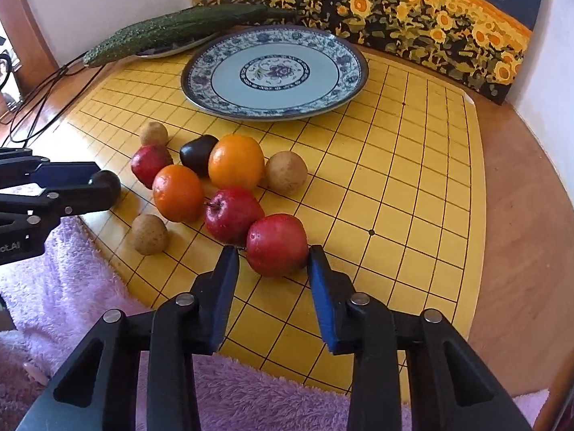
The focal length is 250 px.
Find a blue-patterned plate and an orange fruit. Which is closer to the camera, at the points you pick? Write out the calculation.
Blue-patterned plate: pixel (272, 71), depth: about 22.1 cm
Orange fruit: pixel (236, 160), depth: about 13.4 cm
Depths: 13.4 < 22.1
Closer: orange fruit
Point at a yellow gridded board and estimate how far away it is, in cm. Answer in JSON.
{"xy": [393, 196], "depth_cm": 14.9}
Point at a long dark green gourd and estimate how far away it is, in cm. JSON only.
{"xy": [191, 22], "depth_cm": 23.4}
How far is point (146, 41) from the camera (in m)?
0.242
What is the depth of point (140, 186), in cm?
16.6
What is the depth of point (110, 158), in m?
0.185
